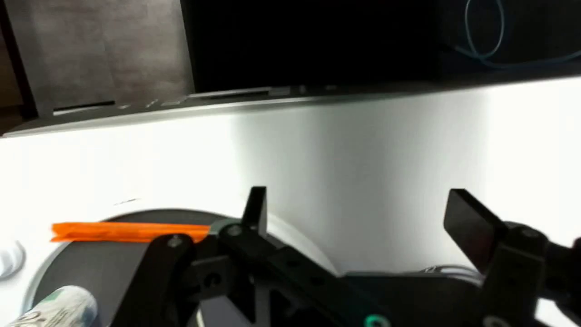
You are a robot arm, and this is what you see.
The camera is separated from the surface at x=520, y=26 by 106 cm.
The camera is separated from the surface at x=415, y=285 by 9 cm.
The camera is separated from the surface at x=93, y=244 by 41 cm.
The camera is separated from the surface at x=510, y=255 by 10 cm.
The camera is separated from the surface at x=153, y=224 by 40 cm.
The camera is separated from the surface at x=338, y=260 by 43 cm.
